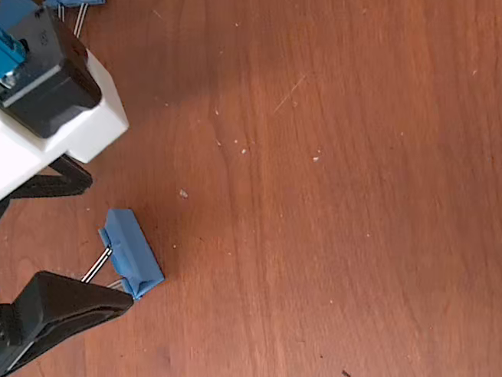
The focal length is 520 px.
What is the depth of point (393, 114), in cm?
27.4
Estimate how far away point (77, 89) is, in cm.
20.3
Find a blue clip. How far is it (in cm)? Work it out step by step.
Location: (136, 266)
Endpoints: (109, 210), (148, 291)
Span in pixels = √((148 - 109)² + (291 - 210)²) = 90 px
Real span ≈ 5.3 cm
Distance from the camera = focal length · real span / span in pixels = 520 · 5.3 / 90 = 30.6 cm
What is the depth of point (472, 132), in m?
0.258
